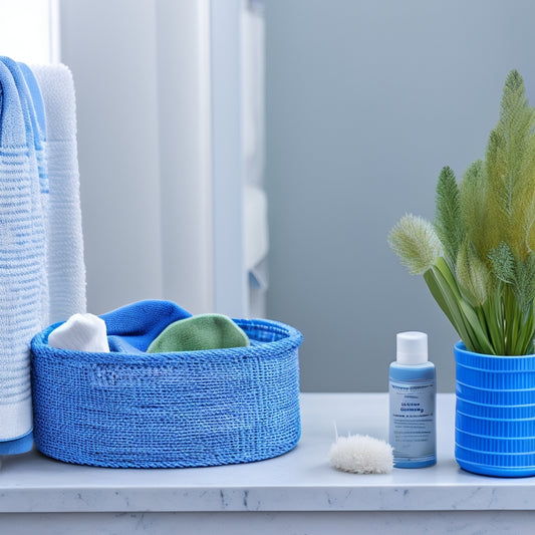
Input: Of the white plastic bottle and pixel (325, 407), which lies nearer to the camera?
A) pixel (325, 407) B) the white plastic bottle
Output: B) the white plastic bottle
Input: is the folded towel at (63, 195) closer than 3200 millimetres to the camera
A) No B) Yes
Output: B) Yes
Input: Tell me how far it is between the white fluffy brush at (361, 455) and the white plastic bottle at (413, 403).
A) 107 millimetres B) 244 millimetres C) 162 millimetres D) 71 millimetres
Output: D) 71 millimetres
